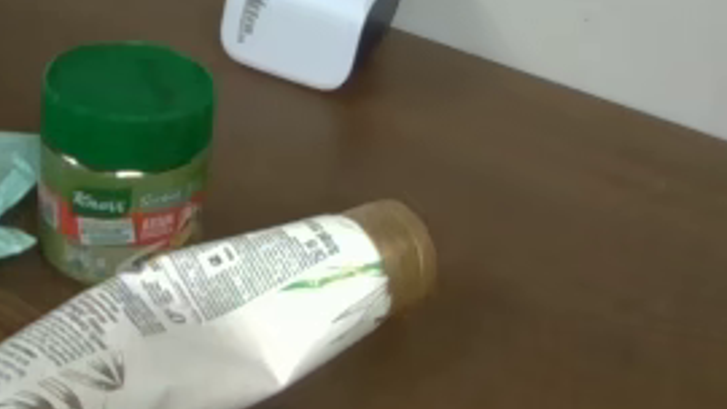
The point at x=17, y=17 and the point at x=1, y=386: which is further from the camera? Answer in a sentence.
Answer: Of the point at x=17, y=17 and the point at x=1, y=386, the more remote from the camera is the point at x=17, y=17.
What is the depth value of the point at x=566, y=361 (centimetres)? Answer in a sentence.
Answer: The camera's distance to the point at x=566, y=361 comes out to 38.4 cm.
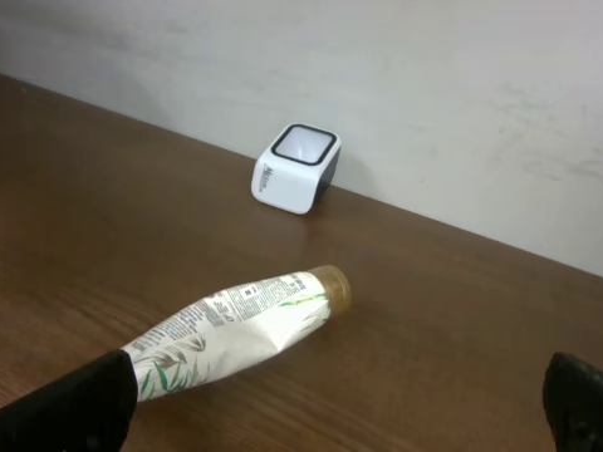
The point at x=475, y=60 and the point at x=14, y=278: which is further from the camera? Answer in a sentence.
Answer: Of the point at x=475, y=60 and the point at x=14, y=278, the more remote from the camera is the point at x=475, y=60.
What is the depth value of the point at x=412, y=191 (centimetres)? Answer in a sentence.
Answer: The camera's distance to the point at x=412, y=191 comes out to 61.9 cm.
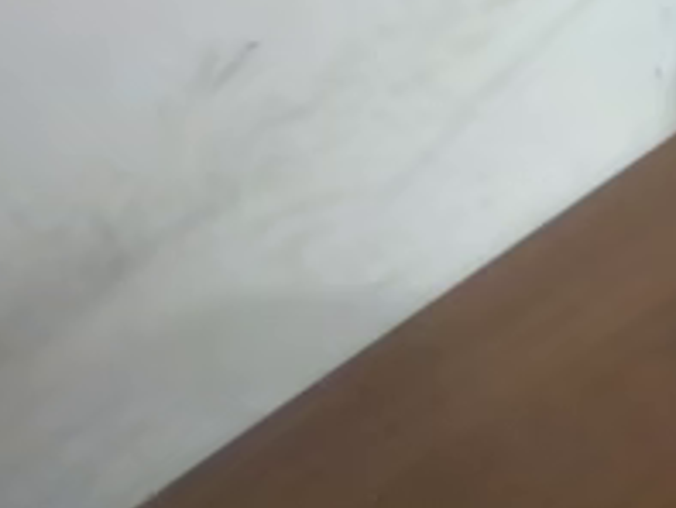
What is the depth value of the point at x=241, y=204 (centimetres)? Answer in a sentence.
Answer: The camera's distance to the point at x=241, y=204 comes out to 62.7 cm.
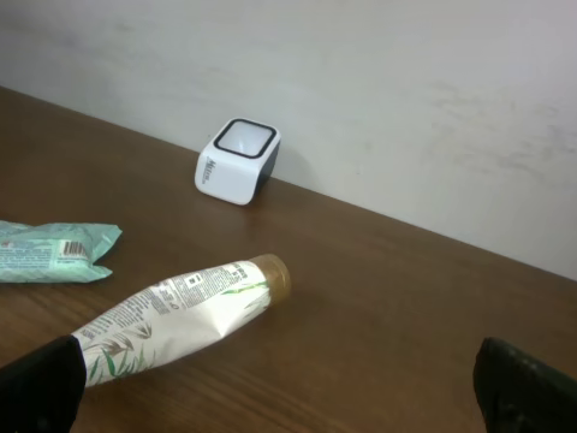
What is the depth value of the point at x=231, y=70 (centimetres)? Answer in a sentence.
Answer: The camera's distance to the point at x=231, y=70 comes out to 62.2 cm.
